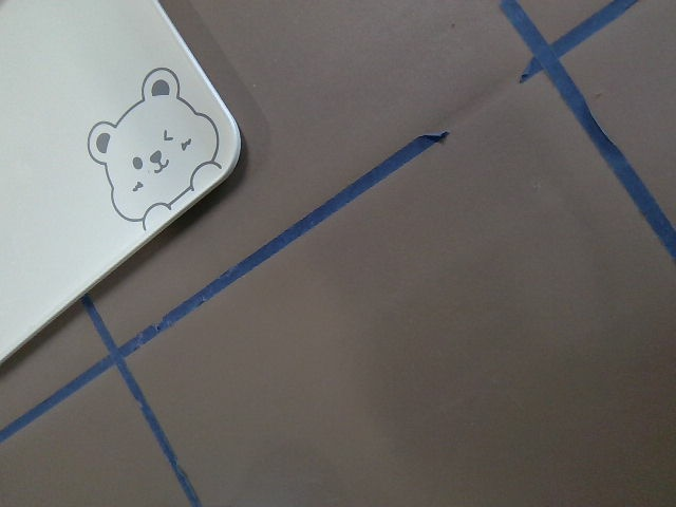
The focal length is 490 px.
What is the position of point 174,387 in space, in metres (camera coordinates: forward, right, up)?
(0.398, -0.134, -0.110)

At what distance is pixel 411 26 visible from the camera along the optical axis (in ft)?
1.064

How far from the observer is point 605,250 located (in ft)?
0.979

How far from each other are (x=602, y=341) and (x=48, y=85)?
47.1 cm

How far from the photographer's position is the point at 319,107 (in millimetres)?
347

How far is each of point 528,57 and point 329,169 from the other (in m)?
0.147

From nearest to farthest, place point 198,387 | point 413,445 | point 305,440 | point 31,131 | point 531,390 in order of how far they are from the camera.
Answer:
point 531,390 < point 413,445 < point 305,440 < point 198,387 < point 31,131

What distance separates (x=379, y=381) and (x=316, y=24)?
0.840 ft

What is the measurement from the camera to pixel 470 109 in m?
0.316

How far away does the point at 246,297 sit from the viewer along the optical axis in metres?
0.373

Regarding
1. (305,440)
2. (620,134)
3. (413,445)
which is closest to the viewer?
(620,134)

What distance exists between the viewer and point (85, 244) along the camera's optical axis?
414mm

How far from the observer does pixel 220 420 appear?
1.270 ft

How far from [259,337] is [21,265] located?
0.239m

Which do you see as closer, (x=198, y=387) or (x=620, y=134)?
(x=620, y=134)

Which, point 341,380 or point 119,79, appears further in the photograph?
point 119,79

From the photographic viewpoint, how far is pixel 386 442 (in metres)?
0.348

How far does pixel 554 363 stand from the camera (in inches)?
12.26

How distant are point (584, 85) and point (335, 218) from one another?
17.8 centimetres

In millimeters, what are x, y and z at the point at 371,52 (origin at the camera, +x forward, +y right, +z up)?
(333, 22, 136)

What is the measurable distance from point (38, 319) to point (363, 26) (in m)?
0.369

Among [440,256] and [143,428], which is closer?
[440,256]

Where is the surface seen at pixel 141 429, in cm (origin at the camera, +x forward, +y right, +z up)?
(41.1, -16.7, -14.9)
